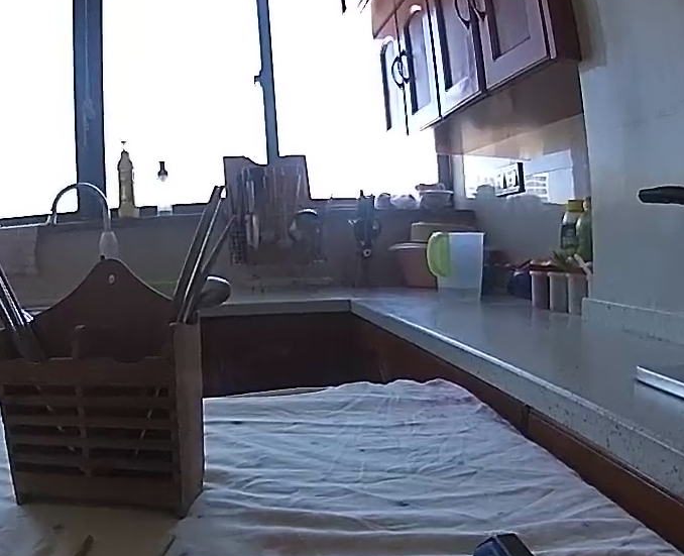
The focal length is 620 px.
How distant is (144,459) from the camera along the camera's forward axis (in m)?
0.41

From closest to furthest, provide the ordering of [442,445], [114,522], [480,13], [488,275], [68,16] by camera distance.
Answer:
[114,522]
[442,445]
[480,13]
[488,275]
[68,16]

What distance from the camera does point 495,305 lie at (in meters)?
1.31

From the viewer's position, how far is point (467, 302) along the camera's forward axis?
1.39 meters

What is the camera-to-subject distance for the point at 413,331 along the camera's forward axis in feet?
3.35

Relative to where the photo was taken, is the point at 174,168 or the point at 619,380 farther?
the point at 174,168

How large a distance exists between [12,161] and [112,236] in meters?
0.66

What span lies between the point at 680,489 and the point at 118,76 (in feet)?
7.37

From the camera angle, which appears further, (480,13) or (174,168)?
(174,168)

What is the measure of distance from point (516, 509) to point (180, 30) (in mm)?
2196

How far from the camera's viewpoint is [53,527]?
1.223ft

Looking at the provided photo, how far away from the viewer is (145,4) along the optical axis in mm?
2149

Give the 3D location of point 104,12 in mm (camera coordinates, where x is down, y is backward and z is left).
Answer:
(-1052, -2121, 854)

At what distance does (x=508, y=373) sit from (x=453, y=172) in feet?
5.77

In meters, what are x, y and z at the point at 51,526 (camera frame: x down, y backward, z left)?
(0.172, -0.373, 0.198)

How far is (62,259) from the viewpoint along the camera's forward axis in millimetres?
1908

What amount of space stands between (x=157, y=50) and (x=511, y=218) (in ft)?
4.57

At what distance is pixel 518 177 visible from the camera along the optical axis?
1798 mm

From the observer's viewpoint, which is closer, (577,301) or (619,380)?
(619,380)

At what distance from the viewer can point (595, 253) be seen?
3.380 feet

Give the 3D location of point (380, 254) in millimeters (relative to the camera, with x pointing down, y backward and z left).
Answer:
(-74, -1970, -124)

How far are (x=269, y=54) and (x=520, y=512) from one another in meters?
2.10

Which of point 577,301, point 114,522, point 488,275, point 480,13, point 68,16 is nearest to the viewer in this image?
point 114,522
